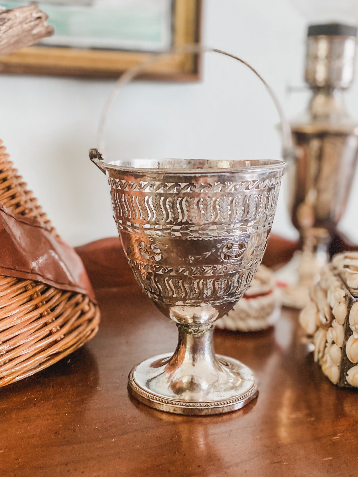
### how much deeper in the frame is the spot at pixel (x=305, y=174) than the silver footed basket @ (x=192, y=266)
Use inches.
~8.5 inches

### Is the spot at pixel (x=260, y=70) nearer to the camera than the arched wire handle @ (x=171, y=52), or the other way round?
the arched wire handle @ (x=171, y=52)

### Is the spot at pixel (x=155, y=199) or the spot at pixel (x=68, y=229) the nearer one?
the spot at pixel (x=155, y=199)

